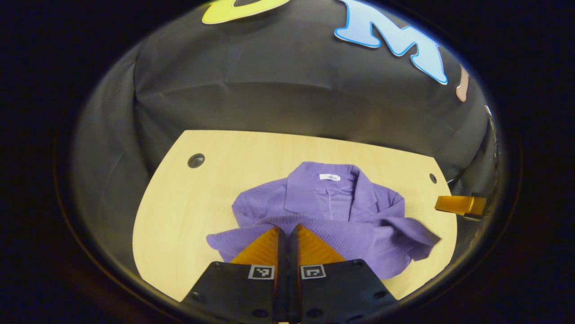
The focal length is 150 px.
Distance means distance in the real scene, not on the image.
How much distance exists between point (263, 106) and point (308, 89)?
5.77 inches

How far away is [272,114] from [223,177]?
25.6 centimetres

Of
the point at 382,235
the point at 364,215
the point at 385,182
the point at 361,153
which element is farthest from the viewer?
the point at 361,153

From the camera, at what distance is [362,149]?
18.05 inches

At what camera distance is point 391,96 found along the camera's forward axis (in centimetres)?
29.8

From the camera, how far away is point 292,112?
1.333ft

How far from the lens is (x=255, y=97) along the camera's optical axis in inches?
14.84

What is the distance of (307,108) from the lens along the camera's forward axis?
1.272ft

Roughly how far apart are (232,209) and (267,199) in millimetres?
78

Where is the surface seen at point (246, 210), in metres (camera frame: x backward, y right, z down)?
(-0.273, -0.084, 0.107)

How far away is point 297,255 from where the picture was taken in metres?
0.08

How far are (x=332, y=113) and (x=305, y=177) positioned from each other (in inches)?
9.36

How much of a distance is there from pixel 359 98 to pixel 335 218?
1.189 ft

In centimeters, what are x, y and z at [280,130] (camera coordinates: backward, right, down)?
(-47.1, -2.3, -13.1)

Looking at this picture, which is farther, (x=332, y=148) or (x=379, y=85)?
(x=332, y=148)

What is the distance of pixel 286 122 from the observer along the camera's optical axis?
1.443ft

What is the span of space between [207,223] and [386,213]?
1.342 ft

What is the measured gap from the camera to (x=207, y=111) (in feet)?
1.37

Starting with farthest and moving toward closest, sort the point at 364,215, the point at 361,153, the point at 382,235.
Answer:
1. the point at 361,153
2. the point at 364,215
3. the point at 382,235

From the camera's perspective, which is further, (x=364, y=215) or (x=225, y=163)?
(x=225, y=163)

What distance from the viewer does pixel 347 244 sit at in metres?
0.12

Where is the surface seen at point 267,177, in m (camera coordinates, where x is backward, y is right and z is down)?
(-0.352, -0.051, 0.035)

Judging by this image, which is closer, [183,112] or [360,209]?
[360,209]
